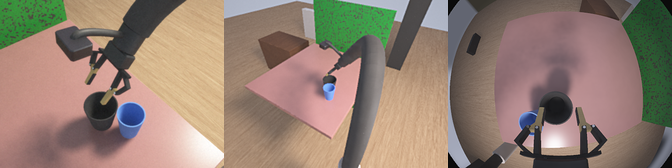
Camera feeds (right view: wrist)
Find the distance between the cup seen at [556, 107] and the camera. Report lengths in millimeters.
I'd say 269 millimeters.
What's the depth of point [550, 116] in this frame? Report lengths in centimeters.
Approximately 22 centimeters.
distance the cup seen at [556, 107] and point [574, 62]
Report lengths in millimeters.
Approximately 175 millimeters.
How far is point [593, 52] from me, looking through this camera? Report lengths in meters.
Approximately 0.30 meters.
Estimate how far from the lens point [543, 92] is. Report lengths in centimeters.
28 centimeters.
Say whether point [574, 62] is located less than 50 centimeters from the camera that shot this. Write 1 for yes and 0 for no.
1
